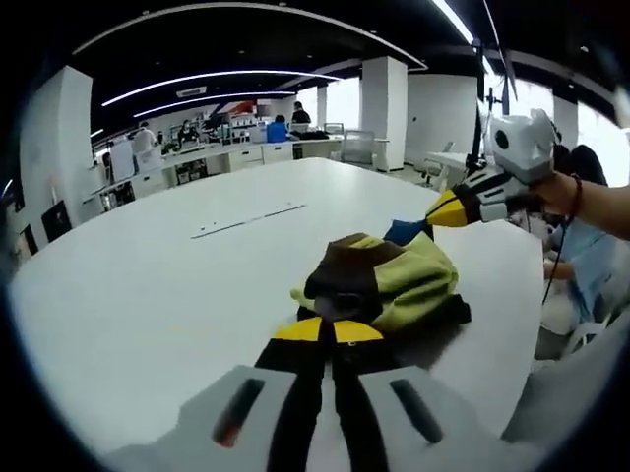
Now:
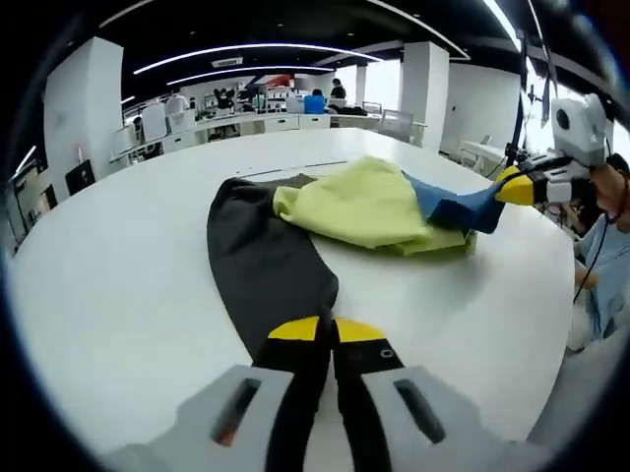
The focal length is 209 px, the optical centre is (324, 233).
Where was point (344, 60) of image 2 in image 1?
[304, 82]
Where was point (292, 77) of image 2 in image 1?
[255, 103]
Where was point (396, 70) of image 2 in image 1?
[355, 88]
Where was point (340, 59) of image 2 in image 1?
[300, 81]
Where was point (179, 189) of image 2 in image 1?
[153, 247]
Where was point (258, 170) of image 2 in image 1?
[221, 225]
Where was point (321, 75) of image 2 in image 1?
[283, 99]
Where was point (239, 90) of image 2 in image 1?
[204, 120]
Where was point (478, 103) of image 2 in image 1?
[439, 111]
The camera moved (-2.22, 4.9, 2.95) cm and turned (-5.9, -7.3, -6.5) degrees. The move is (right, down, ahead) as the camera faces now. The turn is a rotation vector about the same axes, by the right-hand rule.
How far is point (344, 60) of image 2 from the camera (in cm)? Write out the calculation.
In image 1: (304, 82)
Lens distortion: too large to triangulate
Estimated depth ≈ 467.0 cm
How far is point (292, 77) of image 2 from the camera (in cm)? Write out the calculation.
In image 1: (255, 103)
Lens distortion: too large to triangulate
Estimated depth ≈ 490.3 cm
